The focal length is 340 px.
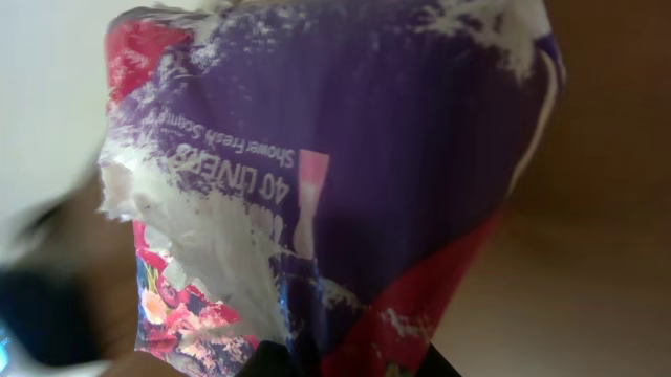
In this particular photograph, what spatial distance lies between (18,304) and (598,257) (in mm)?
381

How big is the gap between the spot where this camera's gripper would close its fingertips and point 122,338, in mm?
264

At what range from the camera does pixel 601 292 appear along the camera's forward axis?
13.1 centimetres

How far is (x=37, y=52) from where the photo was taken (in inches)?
8.19

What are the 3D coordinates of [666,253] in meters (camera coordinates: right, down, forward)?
(0.122, 0.024, 0.123)

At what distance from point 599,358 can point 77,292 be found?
1.227 ft

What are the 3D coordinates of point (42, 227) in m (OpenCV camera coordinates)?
(-0.283, 0.040, 0.329)

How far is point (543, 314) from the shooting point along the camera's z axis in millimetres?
140

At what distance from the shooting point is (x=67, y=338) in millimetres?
270

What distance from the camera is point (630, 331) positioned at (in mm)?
126

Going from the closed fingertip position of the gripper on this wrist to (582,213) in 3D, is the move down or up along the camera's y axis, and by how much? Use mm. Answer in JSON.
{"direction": "up", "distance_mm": 24}

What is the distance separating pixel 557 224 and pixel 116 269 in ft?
1.03

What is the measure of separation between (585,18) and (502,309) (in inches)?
5.00

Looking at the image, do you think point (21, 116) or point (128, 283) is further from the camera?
point (128, 283)

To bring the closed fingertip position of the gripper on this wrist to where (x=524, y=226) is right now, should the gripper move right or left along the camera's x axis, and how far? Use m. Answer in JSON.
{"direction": "right", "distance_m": 0.083}

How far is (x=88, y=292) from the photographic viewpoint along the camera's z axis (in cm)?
30.3

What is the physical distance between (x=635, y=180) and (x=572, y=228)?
0.03 m

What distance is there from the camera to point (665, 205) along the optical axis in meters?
0.12

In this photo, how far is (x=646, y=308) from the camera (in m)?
0.12

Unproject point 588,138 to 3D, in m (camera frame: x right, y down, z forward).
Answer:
(0.104, -0.020, 0.136)

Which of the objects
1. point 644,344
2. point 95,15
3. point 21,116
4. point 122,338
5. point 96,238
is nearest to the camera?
point 644,344

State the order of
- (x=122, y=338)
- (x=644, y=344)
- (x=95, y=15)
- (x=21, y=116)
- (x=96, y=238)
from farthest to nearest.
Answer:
(x=96, y=238), (x=122, y=338), (x=21, y=116), (x=95, y=15), (x=644, y=344)

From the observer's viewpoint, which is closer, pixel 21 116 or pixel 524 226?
pixel 524 226

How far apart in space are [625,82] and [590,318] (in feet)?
0.31

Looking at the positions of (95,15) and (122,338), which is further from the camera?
(122,338)

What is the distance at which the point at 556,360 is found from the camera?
13.7 centimetres

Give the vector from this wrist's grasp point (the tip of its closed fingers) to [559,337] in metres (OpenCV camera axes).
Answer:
(0.092, 0.026, 0.042)
